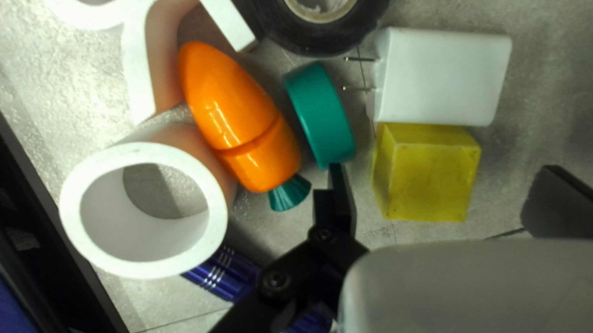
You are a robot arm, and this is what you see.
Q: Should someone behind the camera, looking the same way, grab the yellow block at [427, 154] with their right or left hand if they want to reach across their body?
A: Left
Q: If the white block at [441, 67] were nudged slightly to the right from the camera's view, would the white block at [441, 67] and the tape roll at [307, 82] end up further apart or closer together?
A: Further apart
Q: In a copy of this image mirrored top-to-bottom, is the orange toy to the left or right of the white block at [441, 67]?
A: Left
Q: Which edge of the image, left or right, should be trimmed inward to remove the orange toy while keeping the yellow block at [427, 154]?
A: Left
